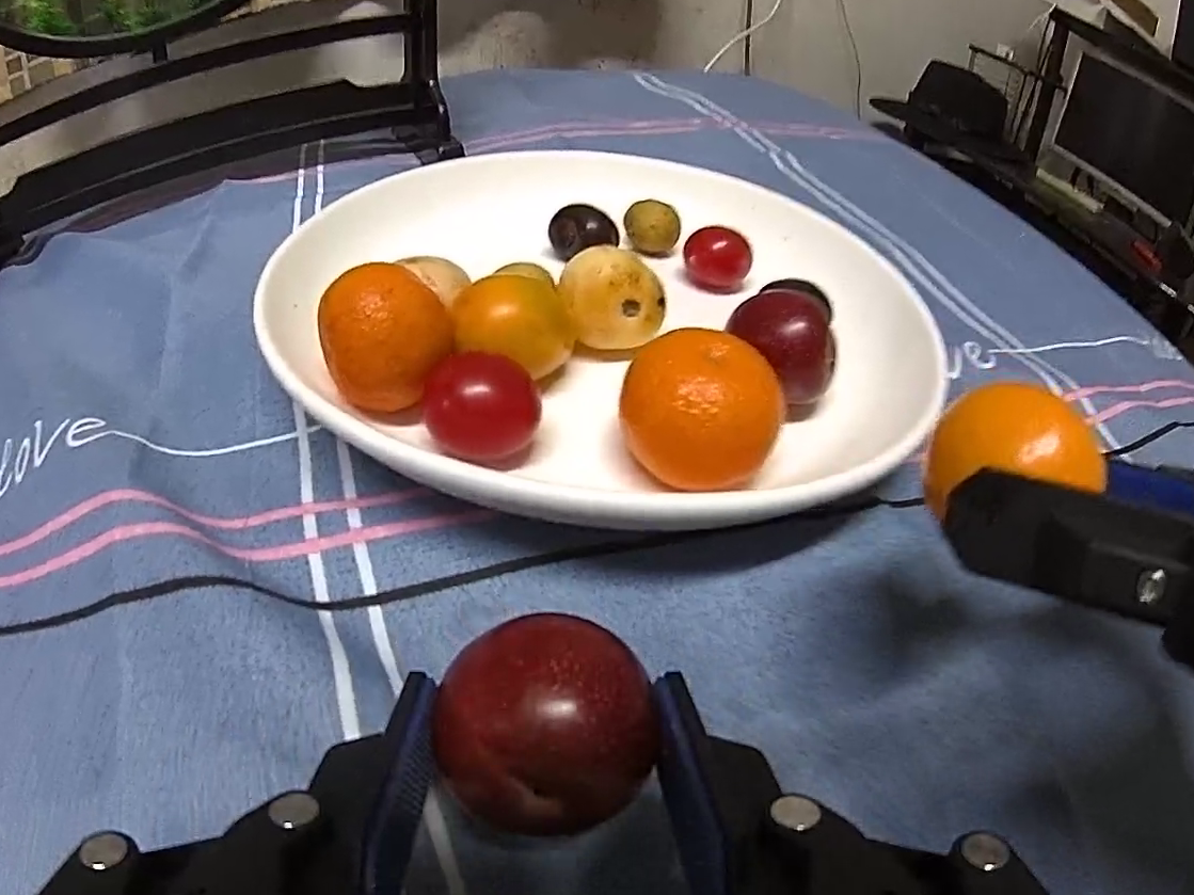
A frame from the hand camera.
Q: Find the distance between the spotted yellow fruit at <613, 298> and the camera. (Unit: millimetres)
A: 207 mm.
Q: Do you know how wide the dark red plum at <545, 724> is? (Unit: millimetres)
A: 38 mm.
Q: Between the dark red plum at <545, 724> and the orange-yellow tomato at <513, 324>, which is nearer the lens?
A: The dark red plum.
Q: Which is further into the scene, the black stand at <170, 122> or the blue tablecloth at <10, 698>?
A: The black stand.
